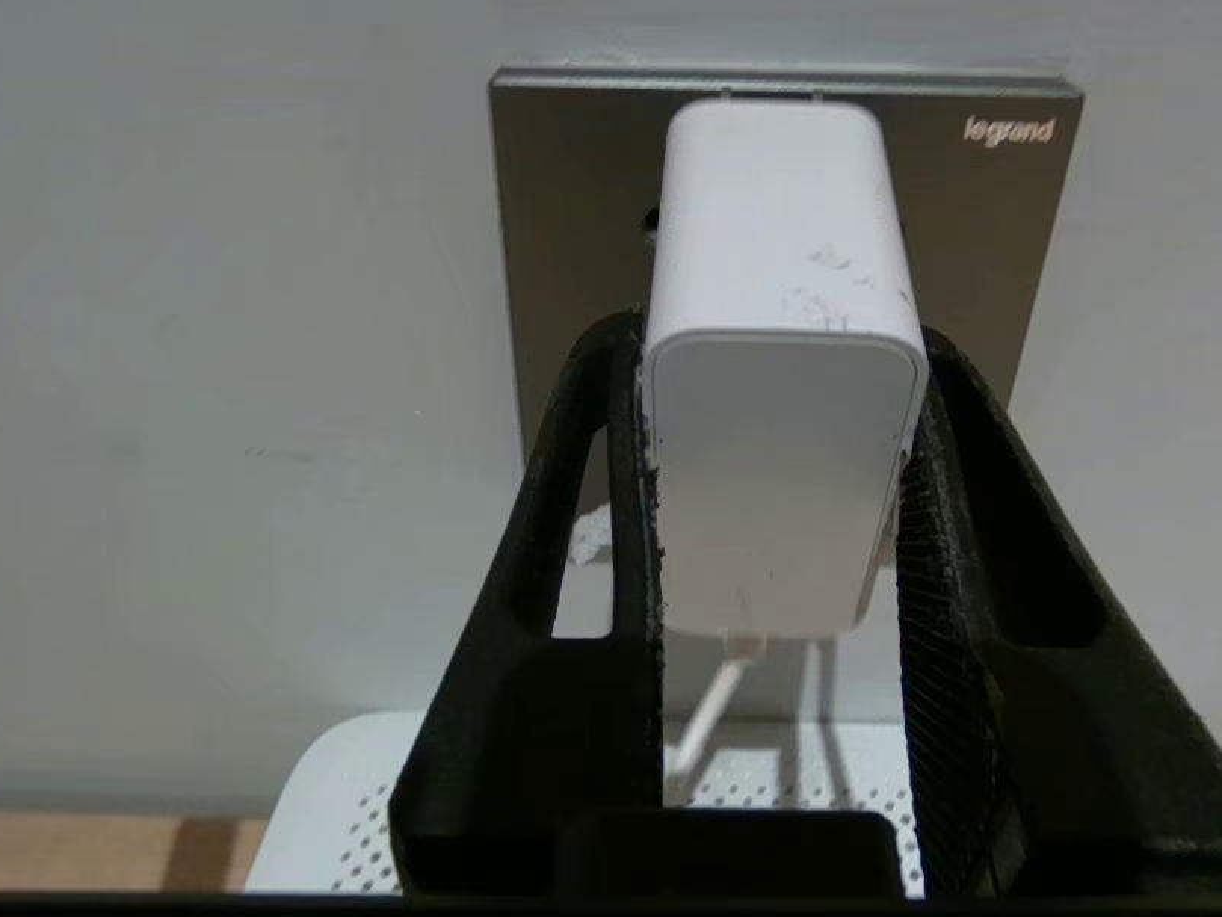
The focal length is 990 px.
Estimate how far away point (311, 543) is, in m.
0.202
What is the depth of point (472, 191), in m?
0.157
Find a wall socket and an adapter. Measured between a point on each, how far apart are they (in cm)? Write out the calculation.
Wall socket: pixel (573, 209), depth ≈ 14.8 cm
Adapter: pixel (777, 434), depth ≈ 11.0 cm
Difference in the image plane ≈ 4.2 cm
Depth difference = 14.8 − 11.0 = 3.8 cm
Distance = √(difference in the image plane² + depth difference²) = √(4.2² + 3.8²) = 5.7 cm
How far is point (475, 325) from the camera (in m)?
0.171
